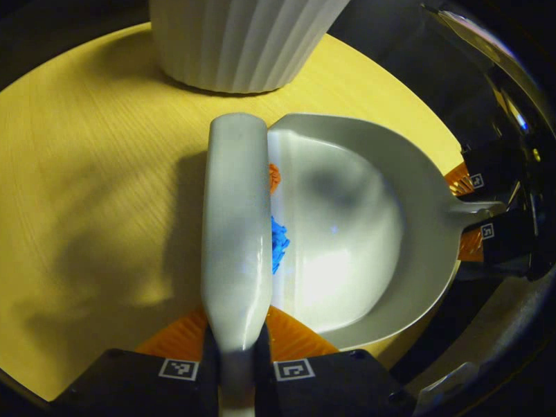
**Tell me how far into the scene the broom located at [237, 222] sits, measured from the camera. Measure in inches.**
It's about 3.9 inches away.

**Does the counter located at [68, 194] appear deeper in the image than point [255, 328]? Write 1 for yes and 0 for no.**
1

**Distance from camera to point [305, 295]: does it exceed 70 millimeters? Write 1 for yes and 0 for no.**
1

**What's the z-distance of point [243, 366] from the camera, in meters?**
About 0.079 meters.

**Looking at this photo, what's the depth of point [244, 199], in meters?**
0.104 meters from the camera.

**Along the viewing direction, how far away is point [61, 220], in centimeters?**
Point [61, 220] sits about 11.7 centimeters away.

